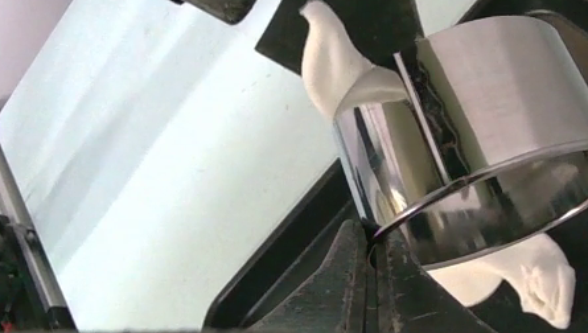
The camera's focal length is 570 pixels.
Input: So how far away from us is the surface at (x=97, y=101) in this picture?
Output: ~0.631 meters
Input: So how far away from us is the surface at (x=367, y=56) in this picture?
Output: ~0.181 meters
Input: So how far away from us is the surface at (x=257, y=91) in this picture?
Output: ~0.479 meters
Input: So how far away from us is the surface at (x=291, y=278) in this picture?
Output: ~0.404 meters
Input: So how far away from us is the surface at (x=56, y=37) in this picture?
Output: ~0.730 meters
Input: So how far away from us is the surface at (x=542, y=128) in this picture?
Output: ~0.111 meters
